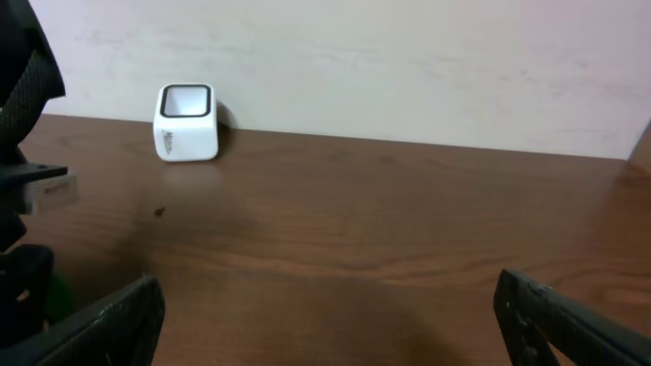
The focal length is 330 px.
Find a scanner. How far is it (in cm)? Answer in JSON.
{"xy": [185, 123], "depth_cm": 46.3}
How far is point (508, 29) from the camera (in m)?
0.499
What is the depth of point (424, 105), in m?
0.566
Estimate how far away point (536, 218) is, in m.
0.426
